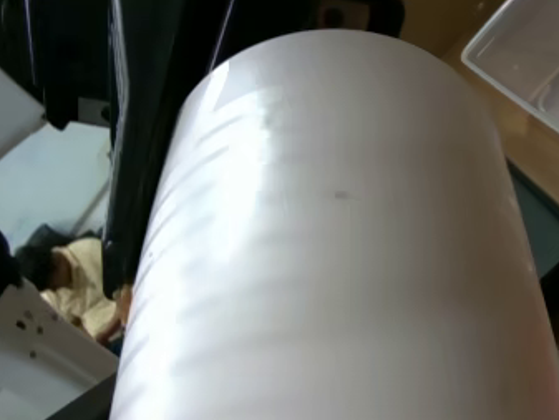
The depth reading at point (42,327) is 16.3 inches.
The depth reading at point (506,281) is 3.0 inches.
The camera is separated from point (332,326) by 2.6 inches.
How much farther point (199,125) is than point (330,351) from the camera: 0.9 inches.
